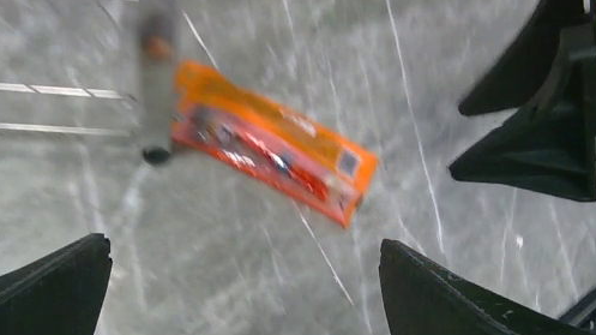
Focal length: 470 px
### sideways move needed to align with the orange pack @ (268, 141)?
Right: 0.3 inches

### How far in the gripper's pointing direction does the orange pack @ (268, 141) lie beyond the fingertips?
a. 7.5 inches b. 14.2 inches
a. 7.5 inches

